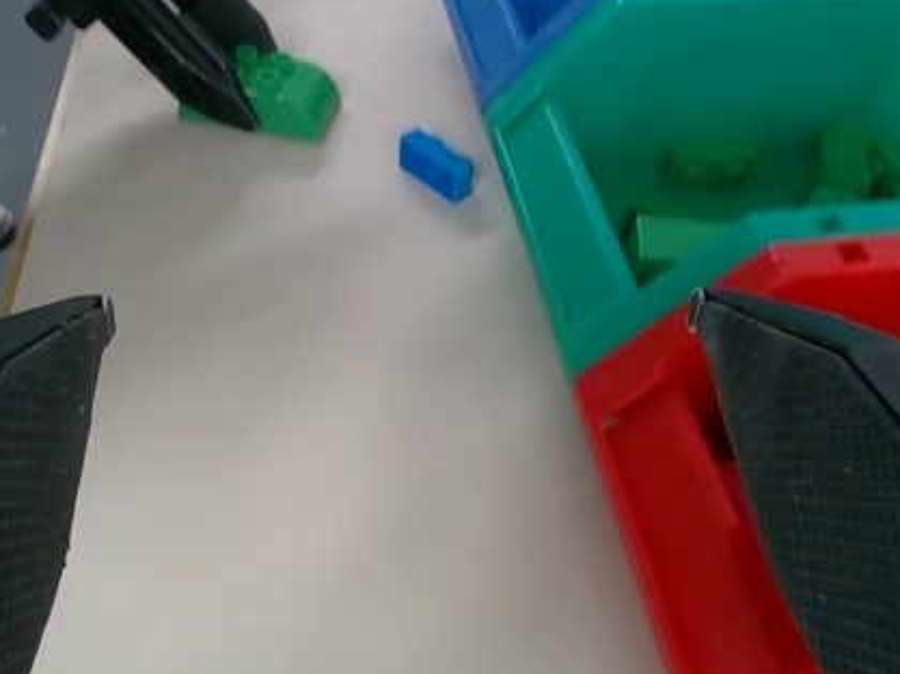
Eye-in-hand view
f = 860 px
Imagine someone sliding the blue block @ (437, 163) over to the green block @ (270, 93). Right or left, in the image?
left
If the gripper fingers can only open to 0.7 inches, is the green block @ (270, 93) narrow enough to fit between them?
no
